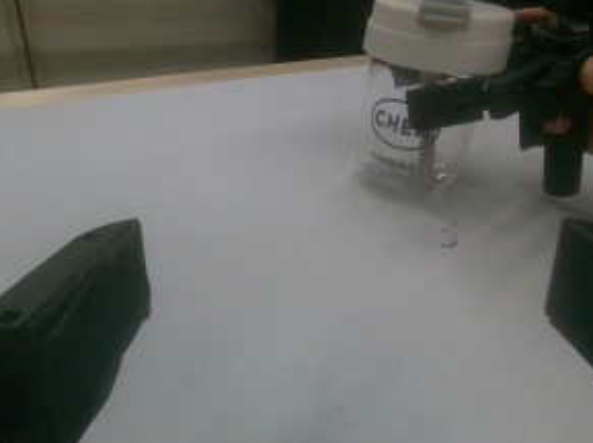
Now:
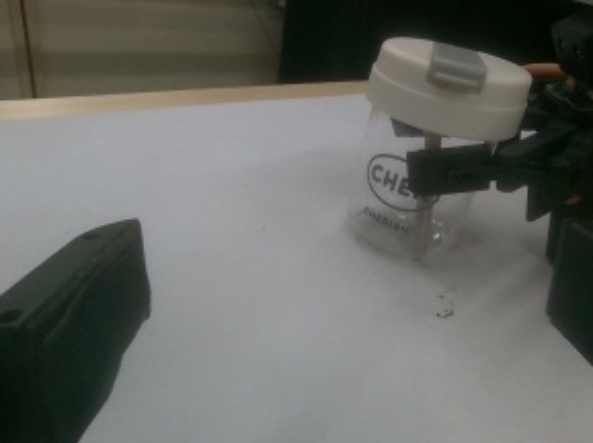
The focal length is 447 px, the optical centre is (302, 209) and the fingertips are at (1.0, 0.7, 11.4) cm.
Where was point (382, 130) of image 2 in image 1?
[382, 78]
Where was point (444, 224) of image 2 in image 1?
[446, 166]
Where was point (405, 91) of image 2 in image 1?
[398, 36]
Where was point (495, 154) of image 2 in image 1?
[487, 89]
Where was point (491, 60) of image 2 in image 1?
[477, 4]
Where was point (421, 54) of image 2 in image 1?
[411, 1]
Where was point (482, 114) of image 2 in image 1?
[470, 50]
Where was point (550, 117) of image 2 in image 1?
[536, 53]
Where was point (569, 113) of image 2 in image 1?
[553, 47]
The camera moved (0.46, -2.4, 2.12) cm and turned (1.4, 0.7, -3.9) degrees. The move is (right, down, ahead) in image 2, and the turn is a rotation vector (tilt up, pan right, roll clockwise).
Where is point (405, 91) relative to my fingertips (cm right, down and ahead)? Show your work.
Same point in image 1: (398, 36)
Lens distortion: small
Without the rotation = (398, 36) rotated by (-1.4, -0.7, 3.9) degrees = (403, 56)
Shift in y = 56 - 91 = -35 px
Pixels from centre = 56 - 209 = -153 px
Depth = (focal length · move down - pixels from centre · move ahead) / shift = (447 · (-2.4) - (-153) · 2.12) / (-35) = (-1072.8 - (-324.36)) / (-35) = -748.44 / (-35) = 21.4 cm
Right of the camera = (x - centre x) · depth / focal length = (405 - 302) · 21.4 / 447 = 4.9 cm
Down from the camera = (y - centre y) · depth / focal length = (91 - 209) · 21.4 / 447 = -5.6 cm
Offset = (right, down, depth) - fingertips = (4.9, -5.6, 21.4) - (1.0, 0.7, 11.4) = (3.9, -6.3, 10.0) cm
Between the fingers? no
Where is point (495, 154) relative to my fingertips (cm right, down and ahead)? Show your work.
Same point in image 1: (487, 89)
Lens distortion: small
Without the rotation = (487, 89) rotated by (-1.4, -0.7, 3.9) degrees = (487, 114)
Shift in y = 114 - 154 = -40 px
Pixels from centre = 114 - 209 = -95 px
Depth = (focal length · move down - pixels from centre · move ahead) / shift = (447 · (-2.4) - (-95) · 2.12) / (-40) = (-1072.8 - (-201.4)) / (-40) = -871.4 / (-40) = 21.8 cm
Right of the camera = (x - centre x) · depth / focal length = (495 - 302) · 21.8 / 447 = 9.4 cm
Down from the camera = (y - centre y) · depth / focal length = (154 - 209) · 21.8 / 447 = -2.7 cm
Offset = (right, down, depth) - fingertips = (9.4, -2.7, 21.8) - (1.0, 0.7, 11.4) = (8.4, -3.4, 10.4) cm
Between the fingers? no
